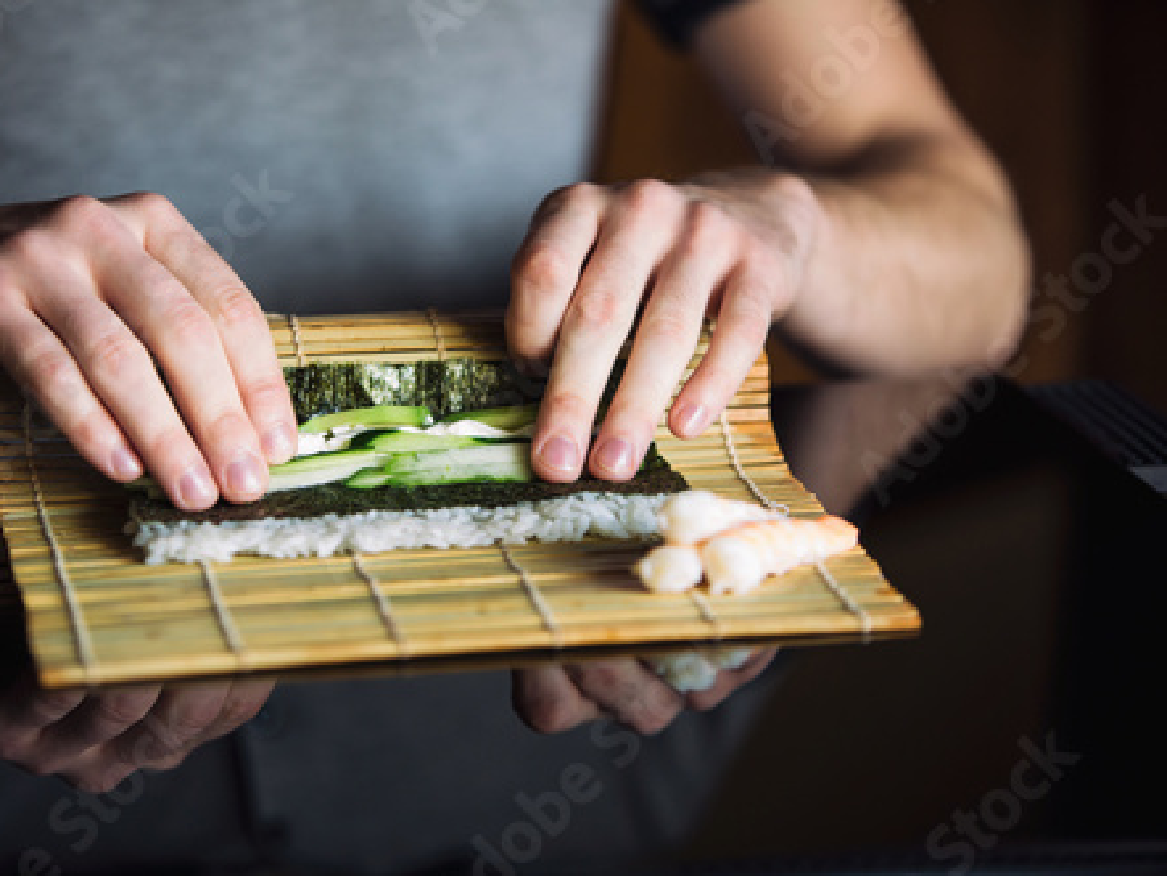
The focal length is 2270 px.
Prompt: For a two-finger grasp, how wide is the cucumber slice seen at (463, 465)? No need to be exact.
Response: Approximately 1 cm.

Prompt: How long is the rice layer, as best you can tell? No need to be exact.
Response: It's about 17 cm long.

Prompt: Judging true size rather than image size, which is larger, the nori sheet seen at (407, 500) or the bamboo rolling mat?
Response: The bamboo rolling mat is larger.

